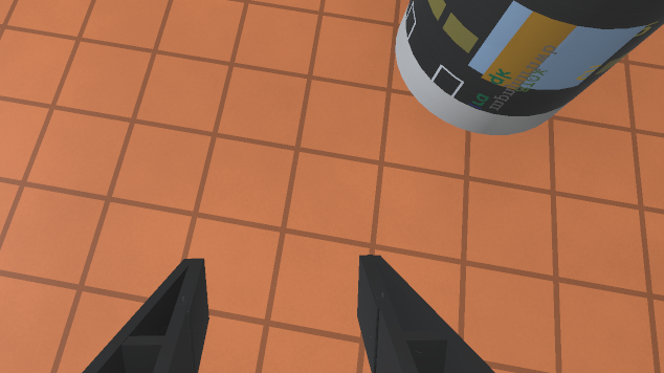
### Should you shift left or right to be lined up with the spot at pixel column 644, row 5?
Right for the spot at pixel column 644, row 5.

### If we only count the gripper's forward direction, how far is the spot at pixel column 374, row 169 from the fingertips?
6.8 centimetres.

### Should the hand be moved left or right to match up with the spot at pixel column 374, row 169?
Should be right.

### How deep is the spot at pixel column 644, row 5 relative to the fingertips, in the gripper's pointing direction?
2.4 centimetres or so.

